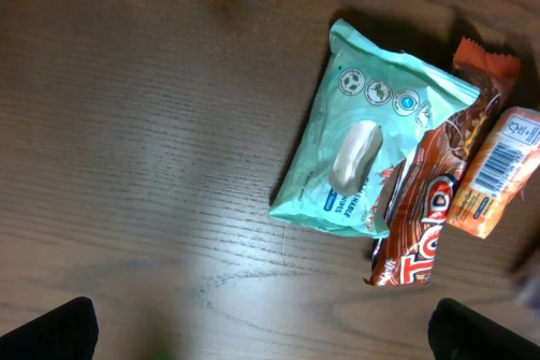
Input: How far from the tips of my gripper is the packet @ (387,97)?
[A] 190 millimetres
[B] 268 millimetres
[C] 135 millimetres
Output: [C] 135 millimetres
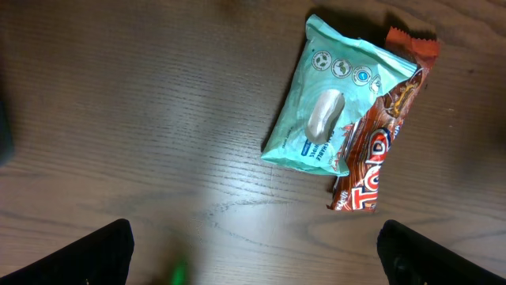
Input: How far from the tips of my gripper is the teal packet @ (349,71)?
[A] 136 millimetres
[B] 234 millimetres
Output: [A] 136 millimetres
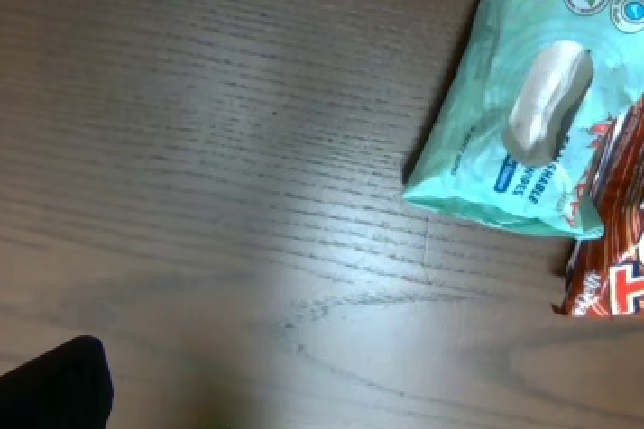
Input: How far from the tips of my gripper is the teal packet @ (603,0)?
[A] 136 millimetres
[B] 436 millimetres
[C] 243 millimetres
[D] 76 millimetres
Output: [A] 136 millimetres
